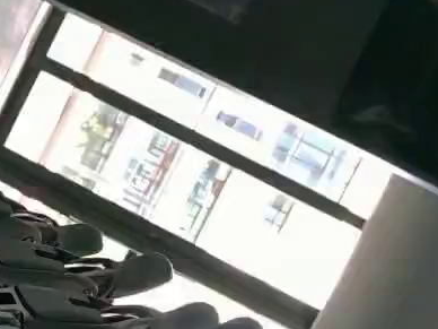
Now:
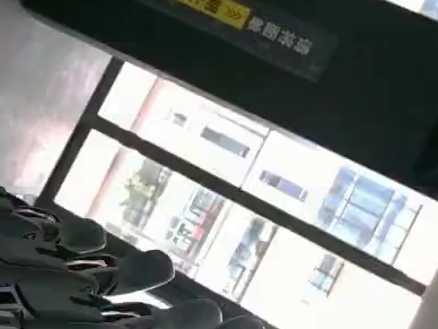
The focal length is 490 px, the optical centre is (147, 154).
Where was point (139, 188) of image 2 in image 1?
[97, 130]
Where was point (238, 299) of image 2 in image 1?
[195, 237]
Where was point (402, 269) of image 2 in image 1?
[348, 206]
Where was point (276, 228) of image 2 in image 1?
[230, 169]
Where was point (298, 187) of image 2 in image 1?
[253, 127]
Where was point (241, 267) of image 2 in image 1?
[197, 205]
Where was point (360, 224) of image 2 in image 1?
[312, 162]
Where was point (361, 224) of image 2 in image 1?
[313, 162]
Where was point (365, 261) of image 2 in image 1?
[314, 200]
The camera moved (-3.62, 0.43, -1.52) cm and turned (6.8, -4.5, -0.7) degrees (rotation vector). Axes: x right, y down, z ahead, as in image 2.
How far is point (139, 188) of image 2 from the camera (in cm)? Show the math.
Same point in image 1: (97, 130)
Lens distortion: small
Without the rotation = (97, 130) rotated by (-6.8, 4.5, 0.7) degrees = (136, 188)
Shift in x = 136 − 139 = -3 px, too small to triangulate
Depth by eye ≈ 267.7 cm
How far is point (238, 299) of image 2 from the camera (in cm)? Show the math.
Same point in image 1: (195, 237)
Lens distortion: small
Without the rotation = (195, 237) rotated by (-6.8, 4.5, 0.7) degrees = (235, 301)
Shift in x = 235 − 238 = -3 px, too small to triangulate
Depth by eye ≈ 251.7 cm
